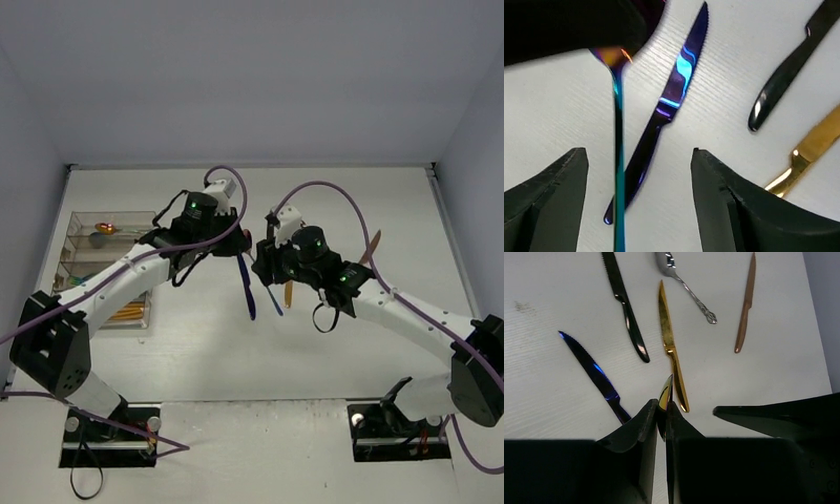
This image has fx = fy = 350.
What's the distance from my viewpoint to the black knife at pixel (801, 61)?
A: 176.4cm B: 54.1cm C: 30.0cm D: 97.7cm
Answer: C: 30.0cm
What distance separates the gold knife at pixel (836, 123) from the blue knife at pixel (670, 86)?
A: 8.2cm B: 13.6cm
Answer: B: 13.6cm
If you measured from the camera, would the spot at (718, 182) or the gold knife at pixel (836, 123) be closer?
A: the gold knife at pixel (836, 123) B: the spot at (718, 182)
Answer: B: the spot at (718, 182)
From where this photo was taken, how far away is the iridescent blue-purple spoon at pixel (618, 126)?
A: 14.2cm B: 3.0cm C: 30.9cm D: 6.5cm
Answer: C: 30.9cm
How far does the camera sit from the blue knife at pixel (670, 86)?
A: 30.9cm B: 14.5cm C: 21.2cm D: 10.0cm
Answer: A: 30.9cm
